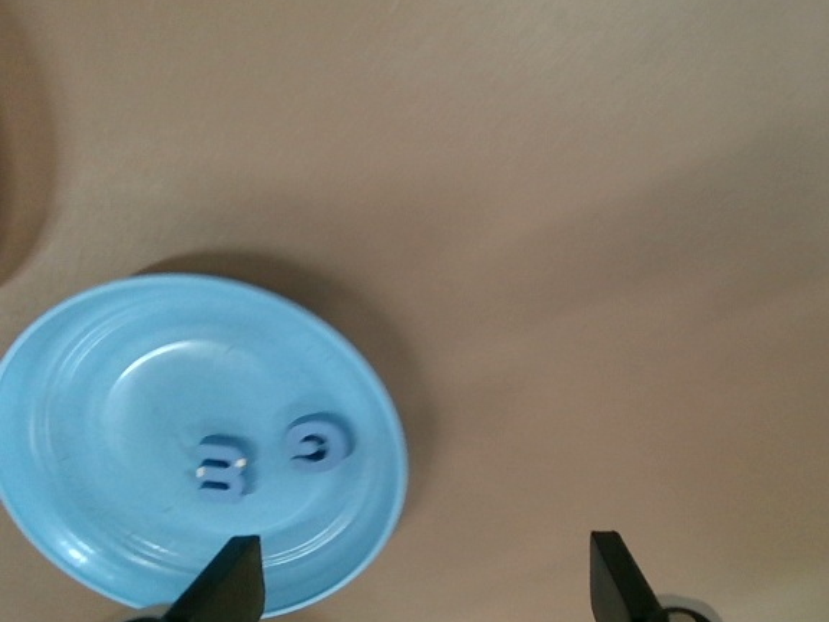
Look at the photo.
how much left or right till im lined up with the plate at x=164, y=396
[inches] From here, 5.5 inches to the left.
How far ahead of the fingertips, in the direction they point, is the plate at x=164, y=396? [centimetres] 12.1 centimetres in the pointing direction.
